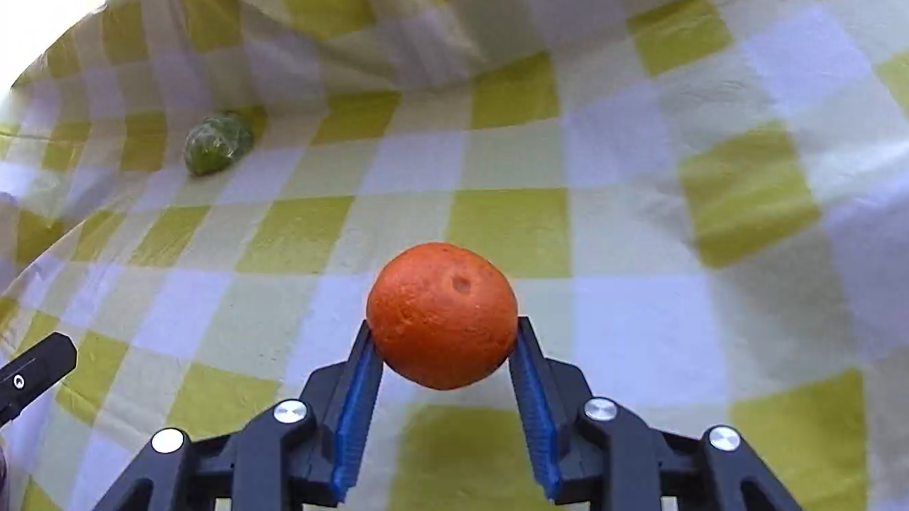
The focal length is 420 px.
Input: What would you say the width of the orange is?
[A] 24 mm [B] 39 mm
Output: B
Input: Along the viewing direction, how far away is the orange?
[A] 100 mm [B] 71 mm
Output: A
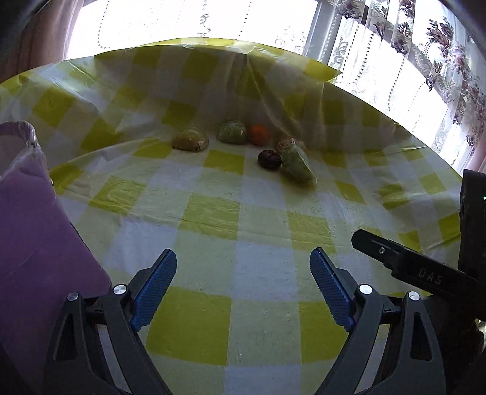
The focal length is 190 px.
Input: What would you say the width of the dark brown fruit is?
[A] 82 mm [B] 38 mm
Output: B
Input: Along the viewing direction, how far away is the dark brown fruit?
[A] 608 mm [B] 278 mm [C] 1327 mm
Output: B
